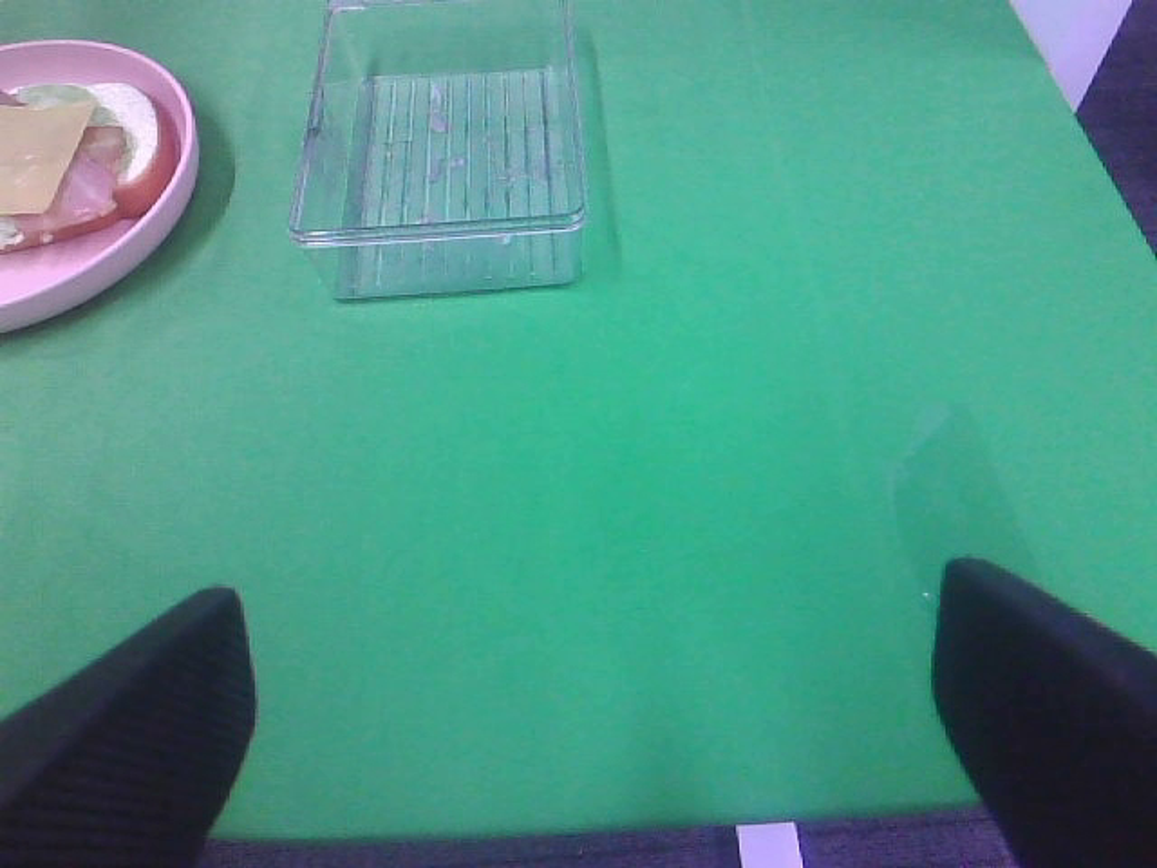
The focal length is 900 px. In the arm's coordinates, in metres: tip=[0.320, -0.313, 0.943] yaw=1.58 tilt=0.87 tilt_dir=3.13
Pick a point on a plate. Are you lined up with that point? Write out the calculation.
Plate: at (49, 279)
Where the gripper would land if it went straight down: (552, 803)
Offset right in the picture ≈ -0.241 m
Offset up in the picture ≈ 0.235 m
Picture right, in the arm's axes = (cos(yaw), sin(yaw)) = (cos(1.58), sin(1.58)) = (-0.009, 1.000)
Picture up, in the arm's axes = (-sin(yaw), cos(yaw)) = (-1.000, -0.009)
Move = offset right * picture right + offset up * picture up = -0.241 * (-0.009, 1.000) + 0.235 * (-1.000, -0.009) = (-0.233, -0.243) m
Target = tip + move = (0.320, -0.313) + (-0.233, -0.243) = (0.087, -0.556) m
Distance to move = sqrt((-0.233)^2 + (-0.243)^2) = 0.337 m
Lined up (within 0.02 m)? 0.337 >= 0.02, so no
